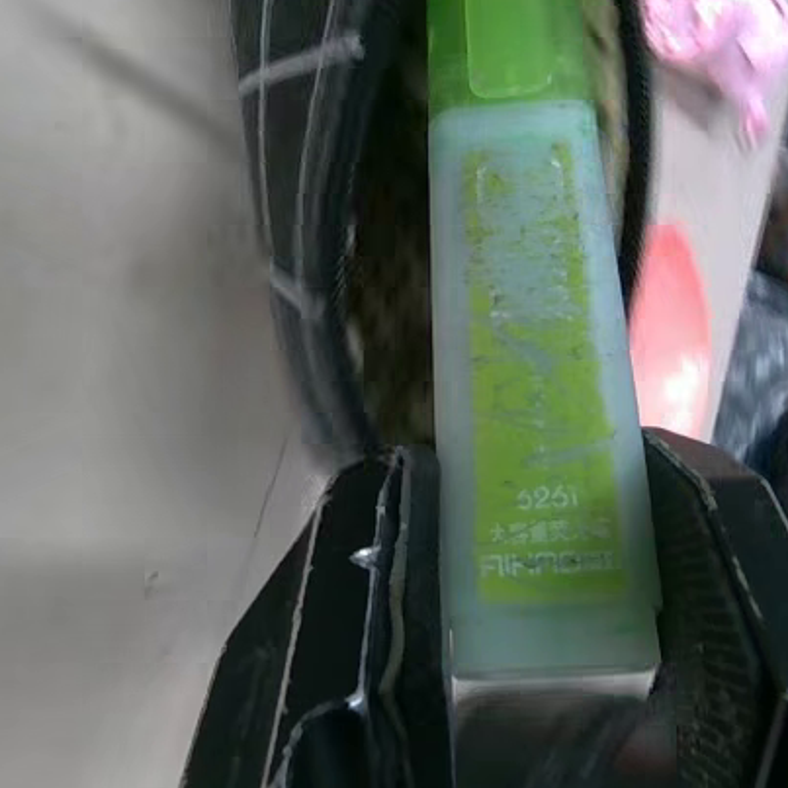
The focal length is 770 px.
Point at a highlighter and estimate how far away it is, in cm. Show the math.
Pixel: (532, 323)
Edges: (432, 321), (623, 313)
Apparent span = √((623 - 432)² + (321 - 313)²) = 191 px
True span ≈ 2.5 cm
Distance = focal length · true span / apparent span = 770 · 2.5 / 191 = 10.1 cm
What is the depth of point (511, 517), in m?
0.086
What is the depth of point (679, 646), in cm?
7.5
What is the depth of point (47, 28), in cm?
16.5
